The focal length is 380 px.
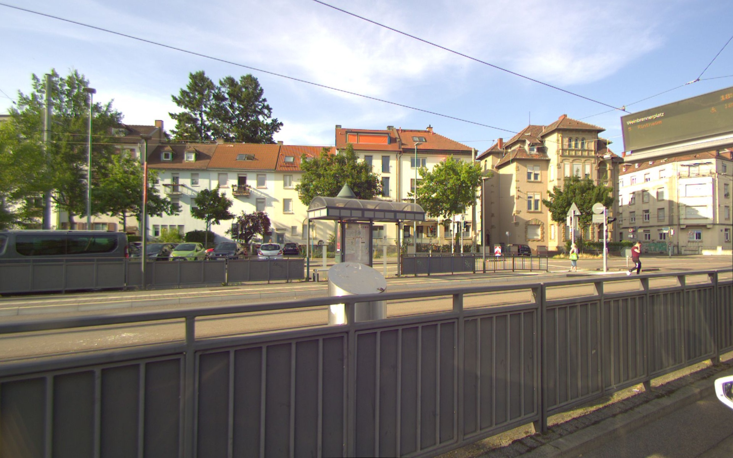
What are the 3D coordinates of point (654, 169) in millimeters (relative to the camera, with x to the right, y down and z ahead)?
(48357, -10227, 63828)

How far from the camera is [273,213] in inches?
1836

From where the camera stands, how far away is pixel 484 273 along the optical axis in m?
15.7

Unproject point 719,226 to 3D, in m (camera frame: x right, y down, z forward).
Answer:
(54.74, -0.75, 58.69)

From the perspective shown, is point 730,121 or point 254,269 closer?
point 730,121

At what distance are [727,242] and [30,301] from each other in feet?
236

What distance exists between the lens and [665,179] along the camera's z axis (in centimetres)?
6133

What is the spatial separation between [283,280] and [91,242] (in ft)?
20.5

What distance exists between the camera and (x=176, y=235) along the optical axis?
4335 centimetres

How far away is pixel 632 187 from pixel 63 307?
82.0 metres

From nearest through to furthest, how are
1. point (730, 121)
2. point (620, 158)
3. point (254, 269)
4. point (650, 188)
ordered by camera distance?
point (730, 121) → point (620, 158) → point (254, 269) → point (650, 188)

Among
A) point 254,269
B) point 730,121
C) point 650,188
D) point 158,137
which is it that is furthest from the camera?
point 650,188

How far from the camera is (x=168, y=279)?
11780mm

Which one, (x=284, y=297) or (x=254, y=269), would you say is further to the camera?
(x=254, y=269)

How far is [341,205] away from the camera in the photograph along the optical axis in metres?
13.0

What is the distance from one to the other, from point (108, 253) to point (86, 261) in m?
1.54

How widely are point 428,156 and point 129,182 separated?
3477 cm

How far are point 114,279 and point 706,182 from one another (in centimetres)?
7594

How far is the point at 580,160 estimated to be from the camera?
49.0 m

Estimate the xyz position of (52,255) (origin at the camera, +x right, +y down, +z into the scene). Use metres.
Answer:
(-9.67, 0.69, 11.48)

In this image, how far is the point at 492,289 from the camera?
39.2 feet

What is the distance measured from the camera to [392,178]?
48193 mm

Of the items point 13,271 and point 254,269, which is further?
point 254,269
